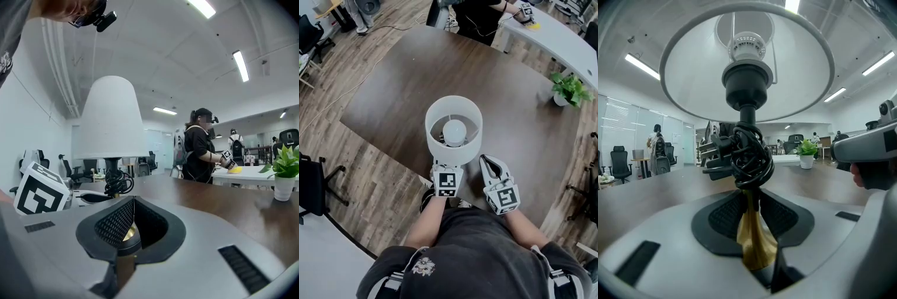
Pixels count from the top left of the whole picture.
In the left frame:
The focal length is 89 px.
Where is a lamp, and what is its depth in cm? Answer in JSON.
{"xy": [109, 119], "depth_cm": 12.8}
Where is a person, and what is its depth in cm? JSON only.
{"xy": [199, 148], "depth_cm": 73.4}
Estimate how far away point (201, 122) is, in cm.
84.5
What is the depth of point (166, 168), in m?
4.67
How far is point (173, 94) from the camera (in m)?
3.44
